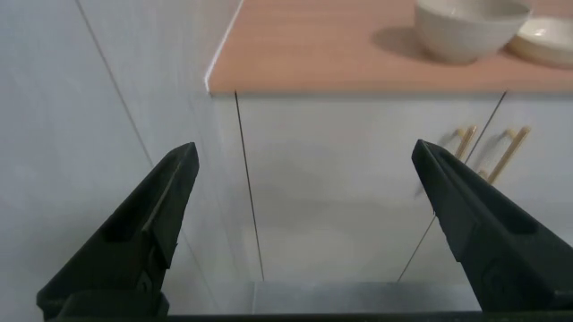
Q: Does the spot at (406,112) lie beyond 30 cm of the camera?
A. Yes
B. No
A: A
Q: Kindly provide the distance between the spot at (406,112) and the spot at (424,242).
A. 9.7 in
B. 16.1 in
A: B
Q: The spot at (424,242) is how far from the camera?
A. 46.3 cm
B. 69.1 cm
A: B
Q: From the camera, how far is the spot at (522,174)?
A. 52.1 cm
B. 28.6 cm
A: A
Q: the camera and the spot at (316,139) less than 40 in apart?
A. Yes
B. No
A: A
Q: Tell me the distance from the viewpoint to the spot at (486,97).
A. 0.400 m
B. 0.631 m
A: A
